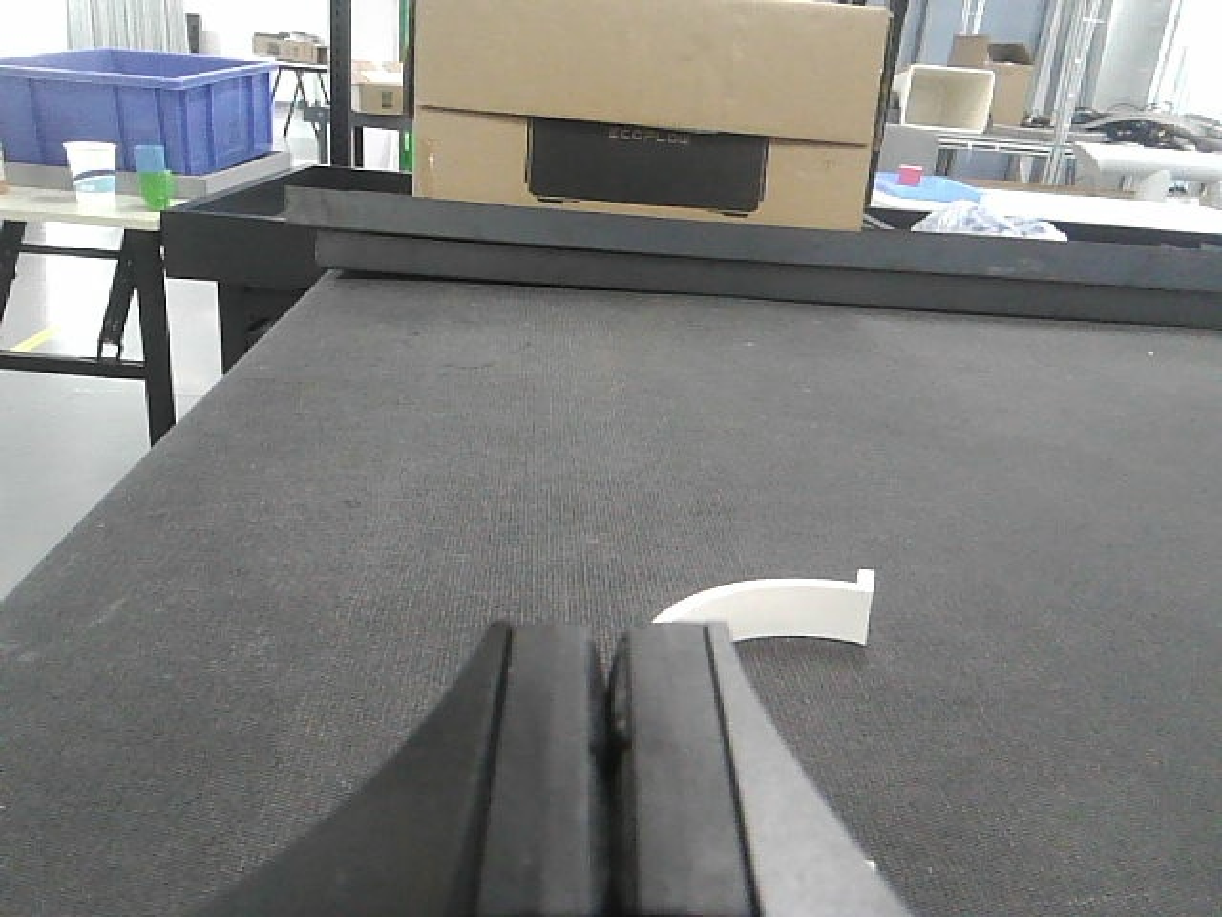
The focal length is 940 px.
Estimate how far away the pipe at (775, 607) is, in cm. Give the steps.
True span ≈ 9.0 cm
Endpoints: (665, 607), (871, 607)
Span in the image = 871 - 665 = 206 px
Depth = focal length · true span / span in the image = 940 · 9.0 / 206 = 41.1 cm
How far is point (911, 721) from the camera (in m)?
0.365
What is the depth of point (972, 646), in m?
0.415
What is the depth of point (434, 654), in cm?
38.1
